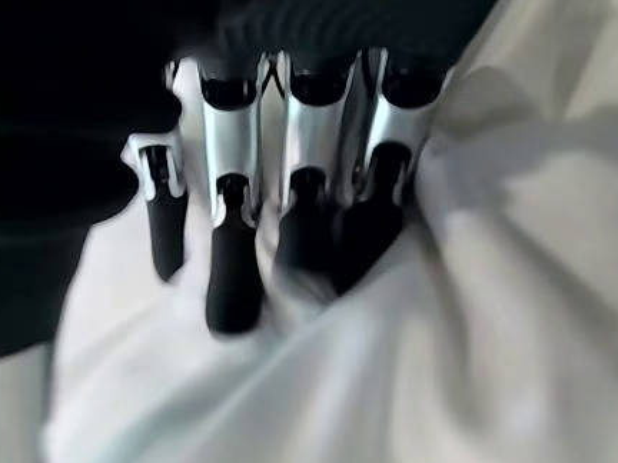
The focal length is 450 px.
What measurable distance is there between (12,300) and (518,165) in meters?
0.121

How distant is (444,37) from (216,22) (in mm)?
40

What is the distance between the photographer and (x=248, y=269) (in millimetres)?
118

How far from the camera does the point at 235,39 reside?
0.219ft

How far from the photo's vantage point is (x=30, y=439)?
75 millimetres

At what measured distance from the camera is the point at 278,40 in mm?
69

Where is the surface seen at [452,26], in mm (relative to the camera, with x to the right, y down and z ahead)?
(21, -31, 76)

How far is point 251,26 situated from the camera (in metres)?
0.064

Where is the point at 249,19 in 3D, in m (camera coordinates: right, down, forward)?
(-0.008, -0.028, 0.062)

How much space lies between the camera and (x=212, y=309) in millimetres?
116

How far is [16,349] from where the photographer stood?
2.52 inches

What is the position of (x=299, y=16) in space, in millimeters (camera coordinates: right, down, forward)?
(-2, -29, 64)

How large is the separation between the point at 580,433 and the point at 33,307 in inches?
4.26

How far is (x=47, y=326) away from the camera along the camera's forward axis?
6.5 cm

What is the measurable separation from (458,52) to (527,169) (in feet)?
0.168

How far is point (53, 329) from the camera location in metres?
0.067
